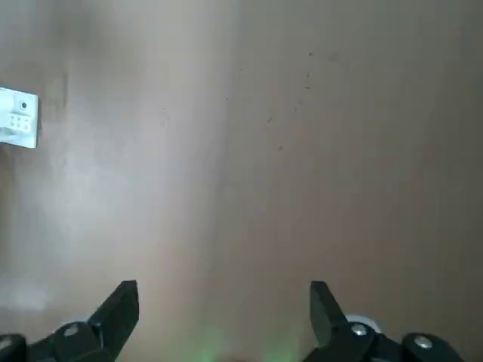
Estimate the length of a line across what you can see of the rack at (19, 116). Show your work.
Actual size ≈ 10.0 cm
Opposite edges: (19, 91), (19, 145)
Size in pixels = 145 - 91 = 54 px
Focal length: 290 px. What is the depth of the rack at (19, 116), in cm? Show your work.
Distance = focal length * actual size / size in pixels = 290 * 10.0 / 54 = 53.7 cm
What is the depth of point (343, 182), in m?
0.562
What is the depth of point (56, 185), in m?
0.573
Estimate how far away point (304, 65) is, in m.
0.513
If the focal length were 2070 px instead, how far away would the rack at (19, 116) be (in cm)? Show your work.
Distance = focal length * actual size / size in pixels = 2070 * 10.0 / 54 = 383.3 cm
